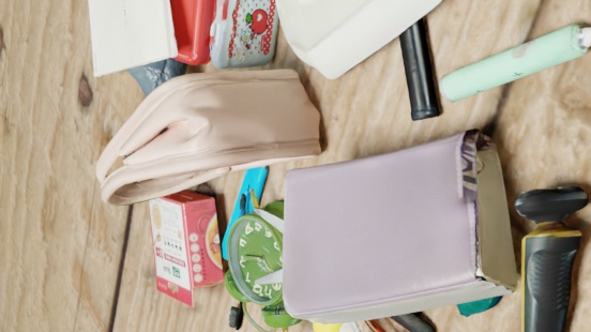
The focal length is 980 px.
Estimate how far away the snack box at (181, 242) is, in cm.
119.3
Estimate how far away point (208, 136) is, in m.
0.966
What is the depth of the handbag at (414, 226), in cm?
87.8
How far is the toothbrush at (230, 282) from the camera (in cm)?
114.6
